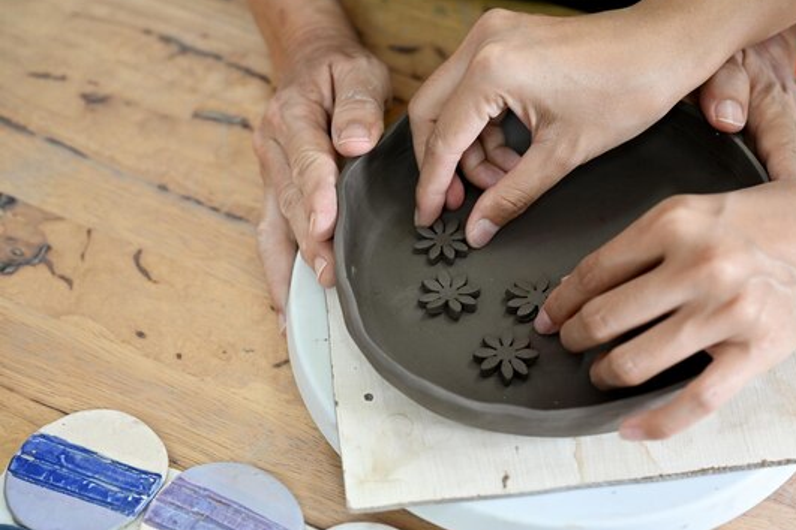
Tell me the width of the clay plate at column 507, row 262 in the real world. 22.7 cm.
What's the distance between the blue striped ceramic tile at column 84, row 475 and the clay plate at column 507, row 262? 22.1 cm.
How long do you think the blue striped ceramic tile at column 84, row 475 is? 6.4 cm.
